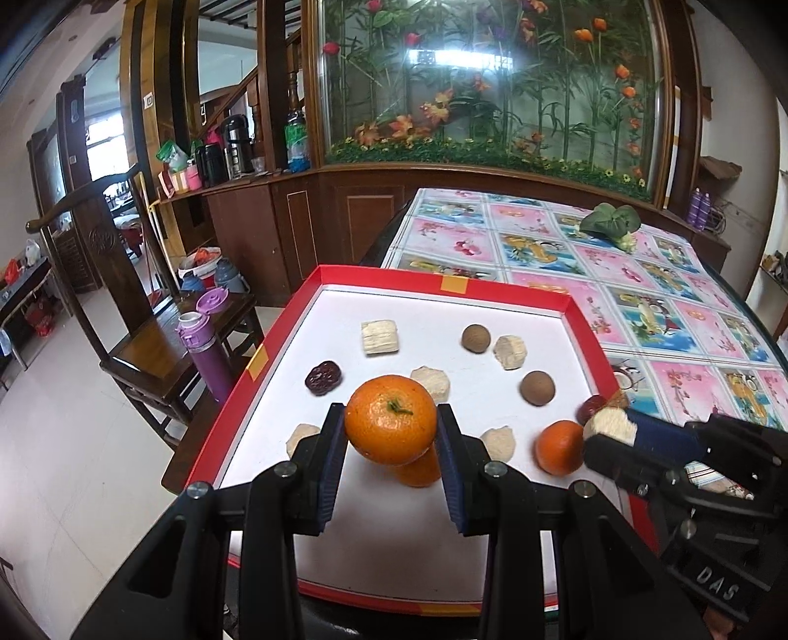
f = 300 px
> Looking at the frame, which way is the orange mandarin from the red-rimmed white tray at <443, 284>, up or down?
Down.
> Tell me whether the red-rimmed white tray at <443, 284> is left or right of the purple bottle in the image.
Right.
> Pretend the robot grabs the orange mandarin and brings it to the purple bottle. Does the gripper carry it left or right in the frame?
Left.
